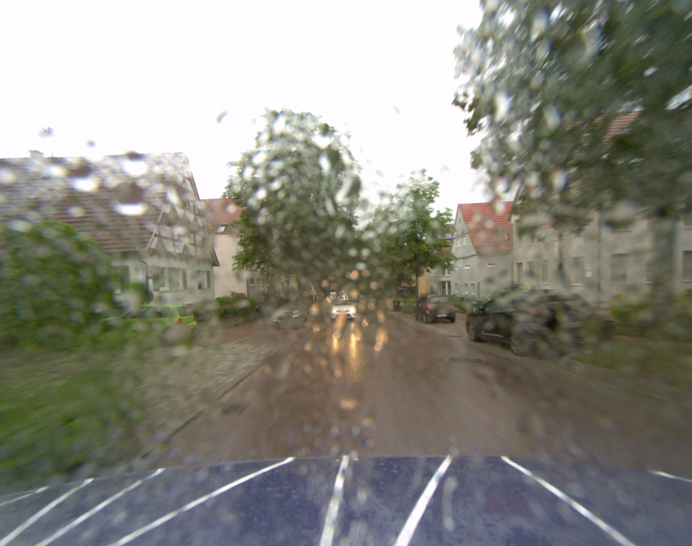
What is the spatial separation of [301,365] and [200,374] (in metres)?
2.36

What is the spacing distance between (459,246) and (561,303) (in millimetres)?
28256

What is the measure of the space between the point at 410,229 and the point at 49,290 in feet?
58.6

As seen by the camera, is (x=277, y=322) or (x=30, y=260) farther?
(x=277, y=322)

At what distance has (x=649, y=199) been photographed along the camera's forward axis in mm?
4920

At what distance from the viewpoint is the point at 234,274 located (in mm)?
31505

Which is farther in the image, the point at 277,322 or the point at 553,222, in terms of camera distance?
the point at 277,322

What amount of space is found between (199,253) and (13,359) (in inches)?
537

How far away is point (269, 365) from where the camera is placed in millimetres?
7915

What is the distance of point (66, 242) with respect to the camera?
9654 mm

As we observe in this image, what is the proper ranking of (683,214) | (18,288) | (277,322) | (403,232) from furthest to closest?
1. (403,232)
2. (277,322)
3. (18,288)
4. (683,214)

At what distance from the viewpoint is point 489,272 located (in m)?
29.5

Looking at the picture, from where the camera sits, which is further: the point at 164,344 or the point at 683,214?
the point at 164,344

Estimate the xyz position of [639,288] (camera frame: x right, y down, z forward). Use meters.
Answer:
(15.15, 0.87, 15.86)

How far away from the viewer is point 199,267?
21.8 m

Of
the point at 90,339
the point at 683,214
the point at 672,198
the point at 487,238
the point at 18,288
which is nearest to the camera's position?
the point at 683,214

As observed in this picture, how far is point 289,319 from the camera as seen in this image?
15.7 m

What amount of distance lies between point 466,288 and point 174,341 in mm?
28588

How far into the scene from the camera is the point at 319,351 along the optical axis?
31.7 ft

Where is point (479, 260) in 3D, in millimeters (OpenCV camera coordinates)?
(12667, -1081, 29524)

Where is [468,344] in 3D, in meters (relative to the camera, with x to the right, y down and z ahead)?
(3.97, 2.35, 9.83)

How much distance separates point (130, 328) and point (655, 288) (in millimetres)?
15383

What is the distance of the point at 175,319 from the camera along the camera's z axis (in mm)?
12091
